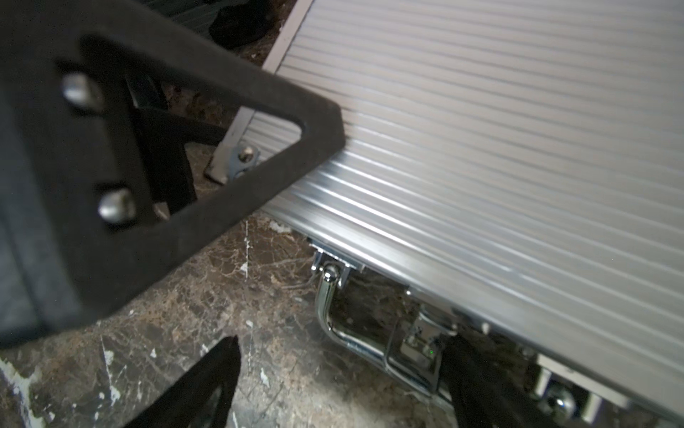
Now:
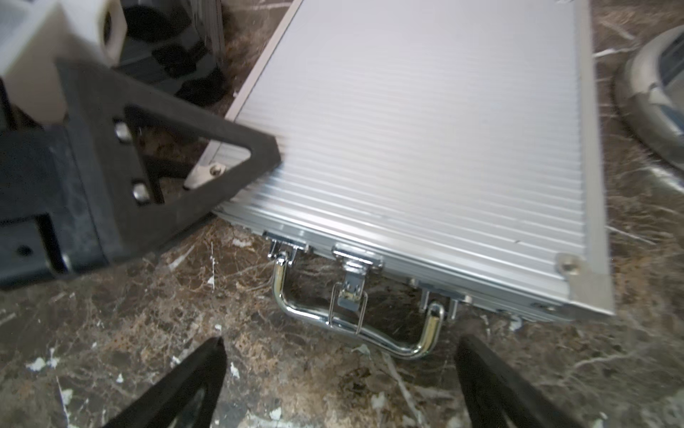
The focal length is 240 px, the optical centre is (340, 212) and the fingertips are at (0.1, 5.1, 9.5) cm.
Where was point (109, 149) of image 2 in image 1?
[49, 127]
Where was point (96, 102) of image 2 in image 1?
[18, 27]
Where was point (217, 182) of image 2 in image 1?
[247, 181]
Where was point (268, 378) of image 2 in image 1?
[301, 397]
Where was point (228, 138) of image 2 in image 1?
[267, 105]
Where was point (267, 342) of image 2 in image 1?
[302, 355]
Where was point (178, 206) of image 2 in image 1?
[182, 229]
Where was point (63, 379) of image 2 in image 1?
[106, 339]
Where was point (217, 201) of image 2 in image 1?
[244, 214]
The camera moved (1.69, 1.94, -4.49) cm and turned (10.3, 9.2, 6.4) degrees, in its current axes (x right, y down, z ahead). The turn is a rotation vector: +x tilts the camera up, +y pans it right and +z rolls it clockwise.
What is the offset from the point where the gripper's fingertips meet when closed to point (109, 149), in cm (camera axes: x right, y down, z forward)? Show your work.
In image 1: (49, 127)
Lens distortion: small
Without the rotation = (49, 127) rotated by (-10.3, -9.2, -6.4) degrees = (-61, 199)
Parallax in x = -61 − 109 = -170 px
Pixels from centre = -61 − 340 = -401 px
Depth = (focal length × move right − pixels from centre × move ahead) ÷ parallax = (240 × 1.69 − (-401) × (-4.49)) ÷ (-170) = (405.6 − 1800.49) ÷ (-170) = -1394.89 ÷ (-170) = 8.2 cm
Right of the camera ≈ -7.9 cm
Down from the camera ≈ -2.0 cm
From the fingertips = (right, down, depth) − fingertips = (-7.9, -2.0, 8.2) − (0.1, 5.1, 9.5) = (-8.0, -7.1, -1.3) cm
Between the fingers? no
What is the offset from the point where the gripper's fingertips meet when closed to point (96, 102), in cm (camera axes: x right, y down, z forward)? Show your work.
In image 1: (18, 27)
Lens distortion: small
Without the rotation = (18, 27) rotated by (-10.3, -9.2, -6.4) degrees = (-88, 92)
Parallax in x = -88 − 96 = -184 px
Pixels from centre = -88 − 340 = -428 px
Depth = (focal length × move right − pixels from centre × move ahead) ÷ parallax = (240 × 1.69 − (-428) × (-4.49)) ÷ (-184) = (405.6 − 1921.72) ÷ (-184) = -1516.12 ÷ (-184) = 8.2 cm
Right of the camera ≈ -8.4 cm
Down from the camera ≈ -3.5 cm
From the fingertips = (right, down, depth) − fingertips = (-8.4, -3.5, 8.2) − (0.1, 5.1, 9.5) = (-8.5, -8.6, -1.3) cm
Between the fingers? no
